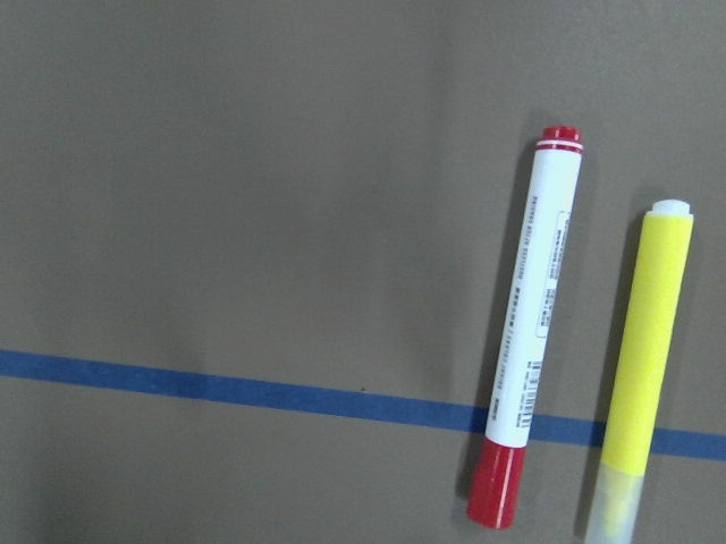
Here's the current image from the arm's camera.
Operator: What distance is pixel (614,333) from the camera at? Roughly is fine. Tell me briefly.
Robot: Measured from the camera, pixel (614,333) is 21cm away.
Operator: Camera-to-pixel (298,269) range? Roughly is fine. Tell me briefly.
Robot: Measured from the camera, pixel (298,269) is 20cm away.
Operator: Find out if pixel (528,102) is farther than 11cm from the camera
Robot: Yes.
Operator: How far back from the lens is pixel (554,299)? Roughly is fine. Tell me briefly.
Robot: In camera coordinates, pixel (554,299) has a depth of 20cm.
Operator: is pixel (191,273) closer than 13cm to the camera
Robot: No.
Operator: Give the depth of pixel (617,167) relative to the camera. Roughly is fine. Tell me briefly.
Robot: The photo places pixel (617,167) at a depth of 20cm.
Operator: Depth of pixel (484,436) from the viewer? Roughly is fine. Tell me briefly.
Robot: In this image, the depth of pixel (484,436) is roughly 21cm.
